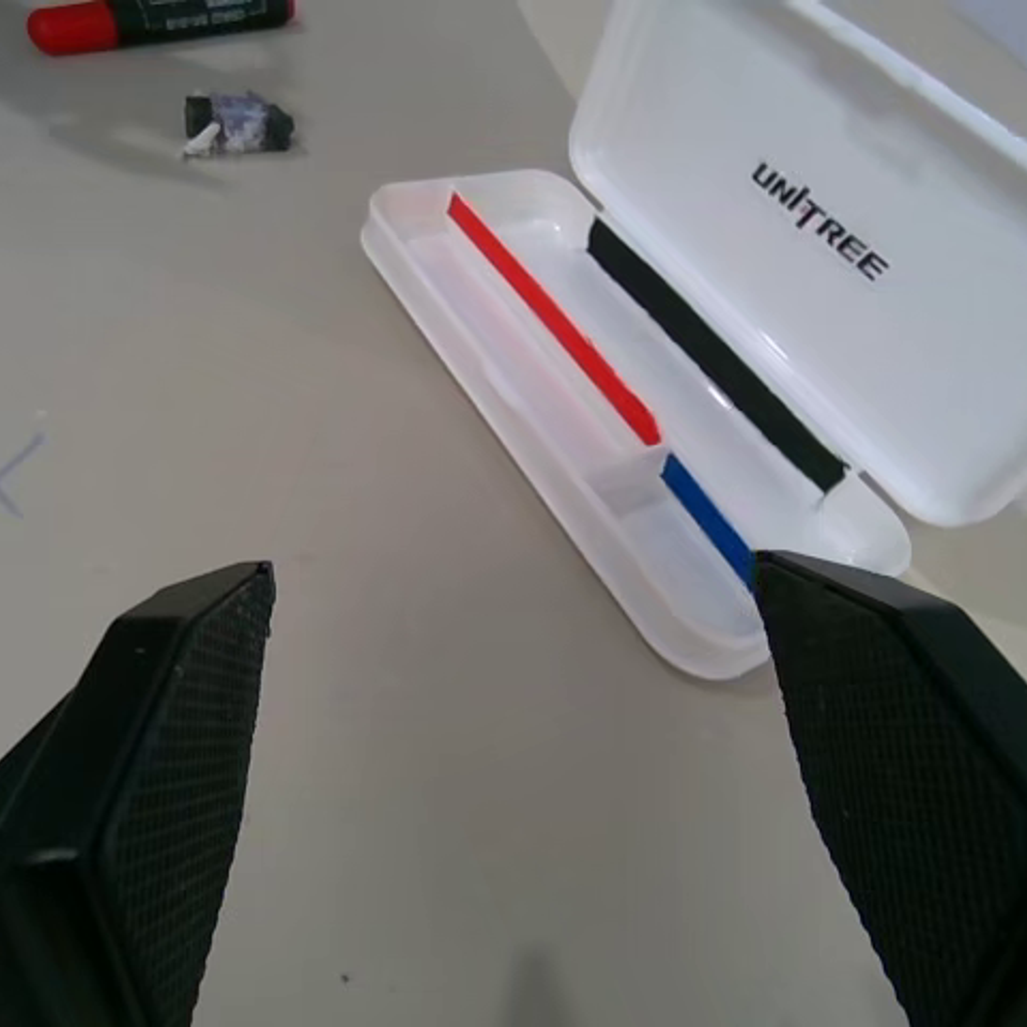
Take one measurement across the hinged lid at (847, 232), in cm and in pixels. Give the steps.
Actual span ≈ 8.6 cm
Edge pixels: (743, 356), (959, 99)
Span in the image = √((959 − 743)² + (356 − 99)²) = 336 px
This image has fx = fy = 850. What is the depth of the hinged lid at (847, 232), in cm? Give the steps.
Distance = focal length × actual span / span in the image = 850 × 8.6 / 336 = 21.8 cm
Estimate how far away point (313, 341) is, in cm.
26.0
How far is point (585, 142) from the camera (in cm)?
30.1
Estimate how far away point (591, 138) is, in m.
0.30
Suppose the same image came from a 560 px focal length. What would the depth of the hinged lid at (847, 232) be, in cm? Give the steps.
Distance = focal length × actual span / span in the image = 560 × 8.6 / 336 = 14.3 cm
